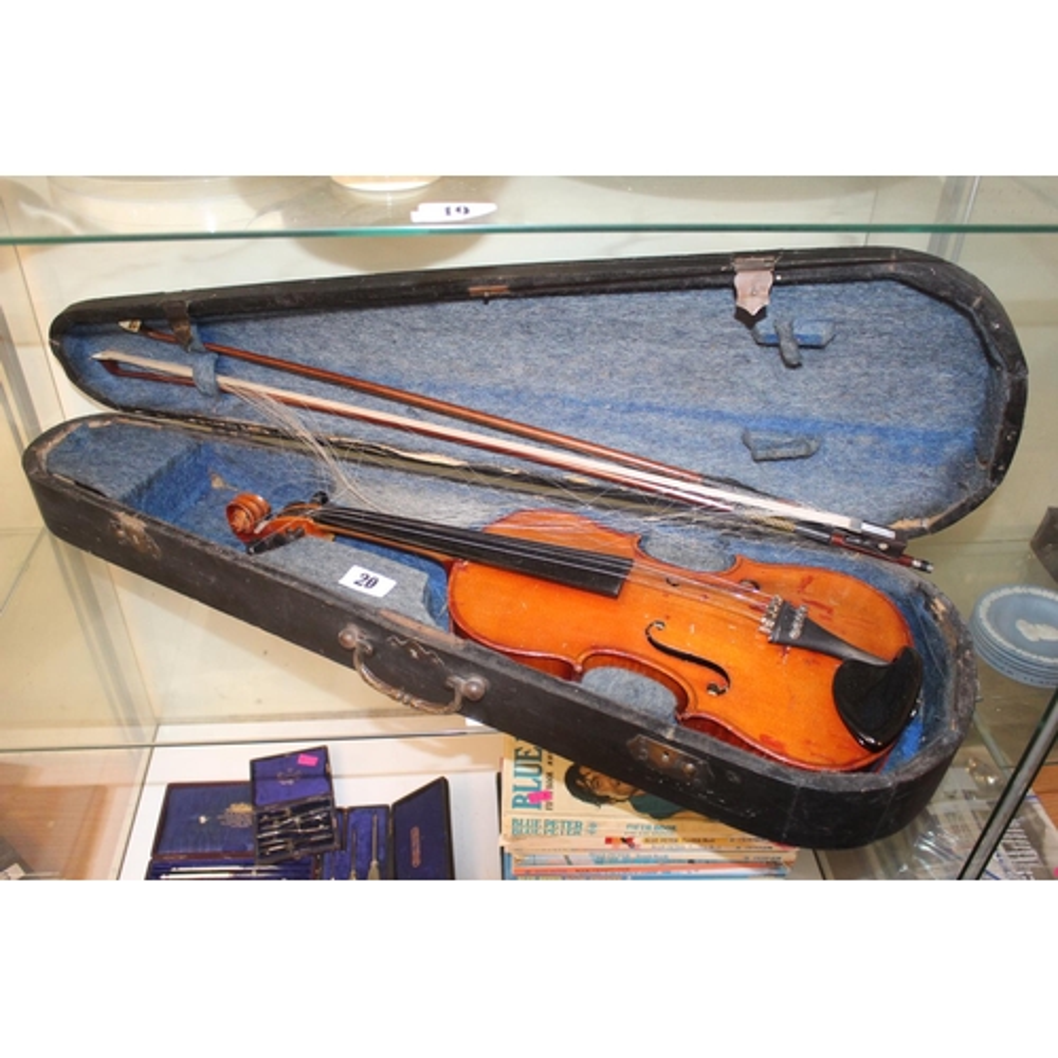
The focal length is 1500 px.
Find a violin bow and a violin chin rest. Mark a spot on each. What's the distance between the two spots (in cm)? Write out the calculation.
Violin bow: at (563, 458), depth ≈ 129.1 cm
Violin chin rest: at (879, 697), depth ≈ 115.0 cm
Offset across the image ≈ 30.5 cm
Depth offset = 129.1 − 115.0 = 14.1 cm
Straight-line distance = √(offset across the image² + depth offset²) = √(30.5² + 14.1²) = 33.6 cm
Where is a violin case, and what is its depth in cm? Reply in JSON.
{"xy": [599, 375], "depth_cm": 127.8}
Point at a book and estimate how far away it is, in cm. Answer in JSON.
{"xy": [612, 826], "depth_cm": 130.3}
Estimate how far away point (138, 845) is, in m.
1.419
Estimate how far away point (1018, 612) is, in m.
1.308
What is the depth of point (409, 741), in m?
1.508
